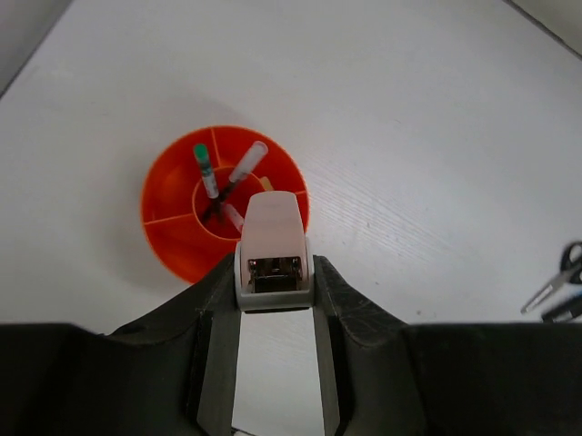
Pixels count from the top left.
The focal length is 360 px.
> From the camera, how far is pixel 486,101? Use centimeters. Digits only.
50.5
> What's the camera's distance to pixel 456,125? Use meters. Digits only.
0.489
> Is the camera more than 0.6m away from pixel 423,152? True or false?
False
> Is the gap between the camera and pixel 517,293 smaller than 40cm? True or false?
False
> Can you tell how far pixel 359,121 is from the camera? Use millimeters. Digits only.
453
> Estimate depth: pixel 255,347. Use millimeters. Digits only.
85
